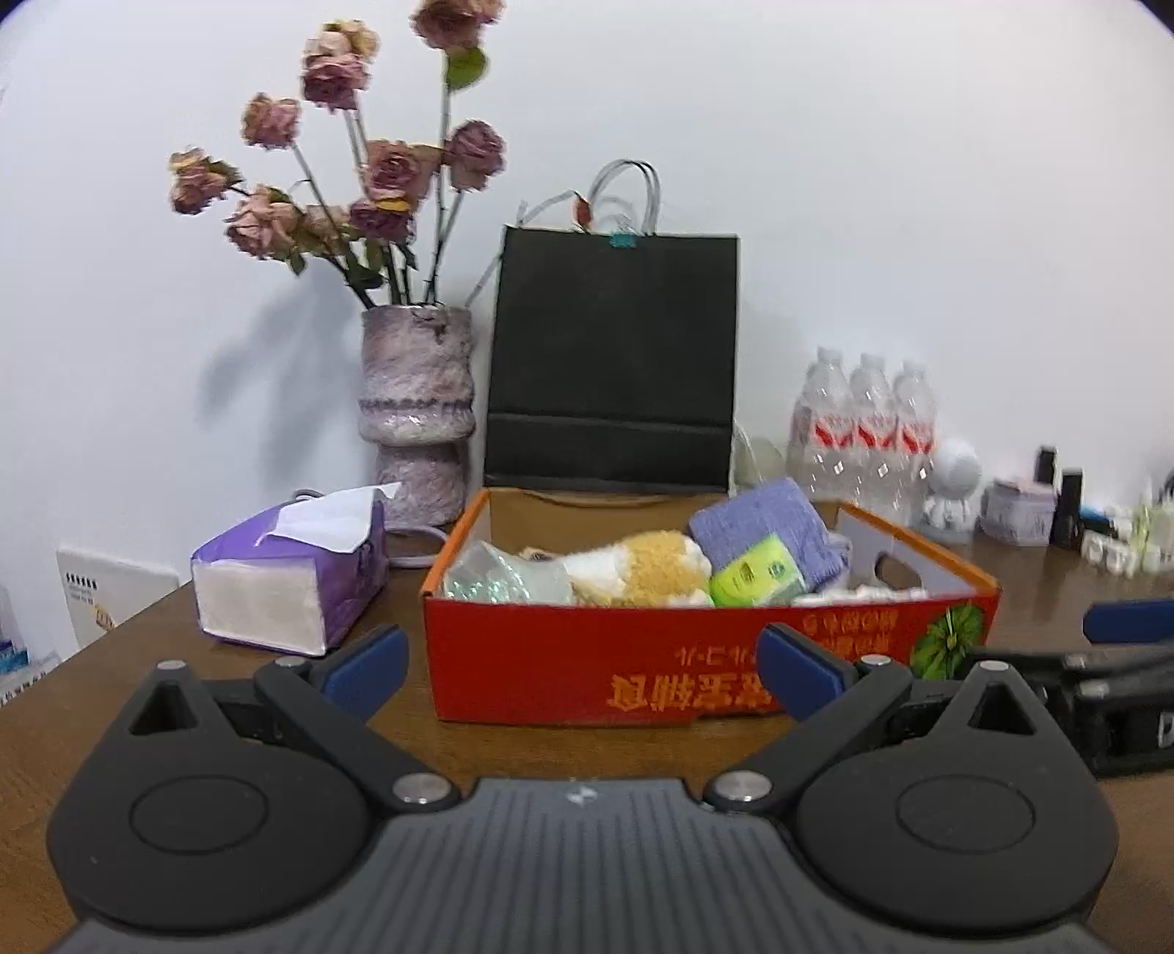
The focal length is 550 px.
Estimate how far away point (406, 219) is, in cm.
44.0
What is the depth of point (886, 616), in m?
0.25
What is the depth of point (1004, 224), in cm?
56.5
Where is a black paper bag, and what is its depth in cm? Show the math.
Position in the image: (614, 367)
Edges: (490, 358), (735, 368)
Span in pixels = sqrt((735 - 490)^2 + (368 - 358)^2) = 245 px
Real span: about 24.6 cm
Distance = focal length * real span / span in pixels = 550 * 24.6 / 245 = 55.2 cm
